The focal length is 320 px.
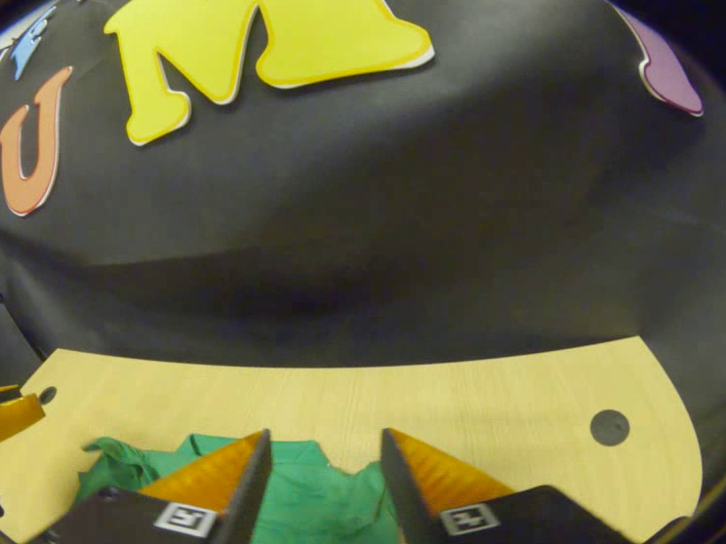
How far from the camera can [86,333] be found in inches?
19.78

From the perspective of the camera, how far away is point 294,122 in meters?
0.242

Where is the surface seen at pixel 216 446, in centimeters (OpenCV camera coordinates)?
(-15.3, 21.0, 25.8)

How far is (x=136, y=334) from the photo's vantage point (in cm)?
46.2

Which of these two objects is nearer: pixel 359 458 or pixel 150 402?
pixel 359 458

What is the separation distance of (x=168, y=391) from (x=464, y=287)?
0.409 m

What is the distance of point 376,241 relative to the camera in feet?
0.998

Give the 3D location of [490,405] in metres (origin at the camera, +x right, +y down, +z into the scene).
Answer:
(0.142, 0.157, 0.289)

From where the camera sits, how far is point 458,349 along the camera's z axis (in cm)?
37.5

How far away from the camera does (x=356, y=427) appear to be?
28.4 cm

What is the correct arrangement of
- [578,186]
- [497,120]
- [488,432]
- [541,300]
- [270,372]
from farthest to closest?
[270,372] > [541,300] > [488,432] > [578,186] > [497,120]

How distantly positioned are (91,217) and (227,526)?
1.572 feet

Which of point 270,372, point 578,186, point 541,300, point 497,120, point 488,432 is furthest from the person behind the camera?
point 270,372

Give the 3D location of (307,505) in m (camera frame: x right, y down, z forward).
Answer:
(-0.040, 0.225, 0.192)

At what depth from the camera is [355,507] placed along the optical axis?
0.189 meters

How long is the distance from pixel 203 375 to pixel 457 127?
44.6cm

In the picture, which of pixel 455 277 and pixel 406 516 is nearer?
pixel 406 516

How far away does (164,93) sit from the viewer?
22.8 centimetres

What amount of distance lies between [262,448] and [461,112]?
0.936ft

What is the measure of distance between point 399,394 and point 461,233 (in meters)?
0.204

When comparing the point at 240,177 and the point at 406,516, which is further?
the point at 240,177

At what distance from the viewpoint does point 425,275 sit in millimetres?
322

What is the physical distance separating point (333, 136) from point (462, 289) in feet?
0.701
